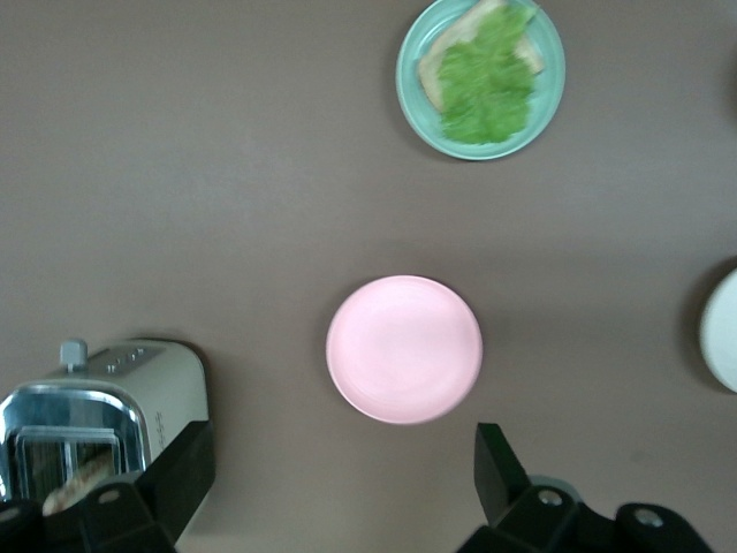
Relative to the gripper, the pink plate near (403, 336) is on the right.
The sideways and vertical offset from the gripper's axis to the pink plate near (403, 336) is 0.051 metres right and 0.049 metres down.
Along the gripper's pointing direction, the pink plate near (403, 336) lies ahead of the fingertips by 0.429 metres.
